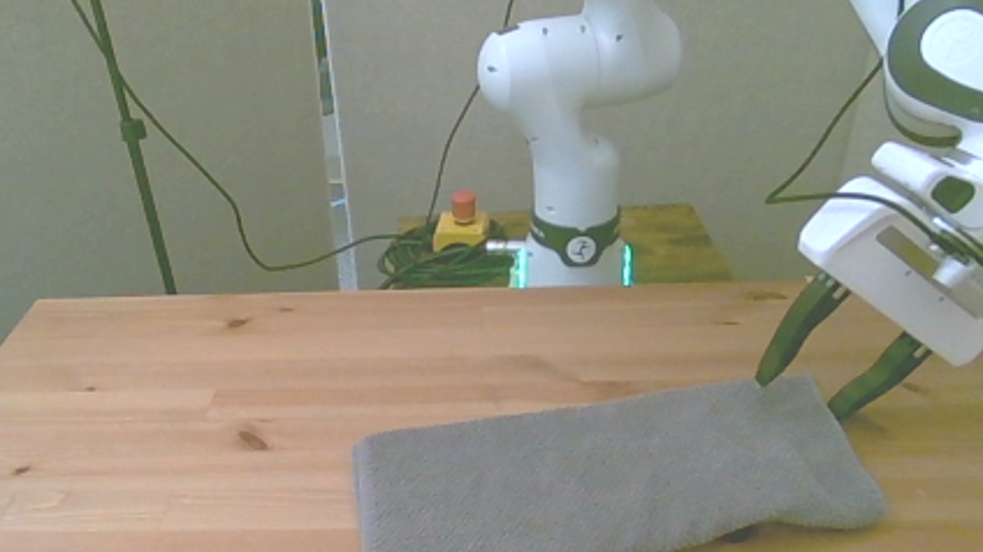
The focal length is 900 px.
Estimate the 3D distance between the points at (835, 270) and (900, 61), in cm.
15.9
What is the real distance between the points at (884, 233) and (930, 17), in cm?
15.5
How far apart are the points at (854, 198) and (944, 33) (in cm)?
12.9
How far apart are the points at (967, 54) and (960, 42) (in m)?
0.010
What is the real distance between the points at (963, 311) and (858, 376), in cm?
9.2
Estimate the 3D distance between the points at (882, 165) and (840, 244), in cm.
6.8
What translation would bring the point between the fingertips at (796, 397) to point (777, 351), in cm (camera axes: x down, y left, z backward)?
-3.8, 2.7, 3.1
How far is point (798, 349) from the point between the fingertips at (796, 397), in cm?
5.8
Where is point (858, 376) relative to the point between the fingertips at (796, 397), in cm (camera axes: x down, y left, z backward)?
-1.7, -5.5, -0.8
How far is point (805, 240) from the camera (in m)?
0.671
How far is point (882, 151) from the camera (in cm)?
66.3
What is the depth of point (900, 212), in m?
0.642
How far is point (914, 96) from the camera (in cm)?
66.1
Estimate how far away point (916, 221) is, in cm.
64.7
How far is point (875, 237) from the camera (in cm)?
65.4
